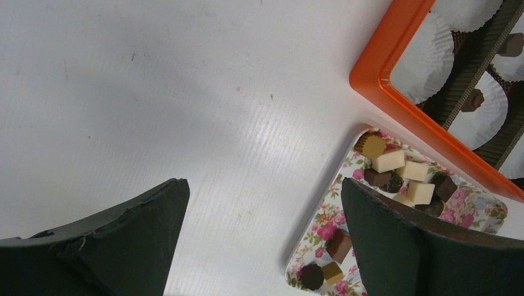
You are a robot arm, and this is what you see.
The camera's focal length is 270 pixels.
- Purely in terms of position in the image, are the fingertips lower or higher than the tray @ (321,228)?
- Higher.
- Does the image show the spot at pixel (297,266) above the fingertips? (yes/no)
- No.
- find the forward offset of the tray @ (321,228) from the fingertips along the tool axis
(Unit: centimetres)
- 5.5 cm.
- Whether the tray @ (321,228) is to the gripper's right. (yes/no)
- Yes.
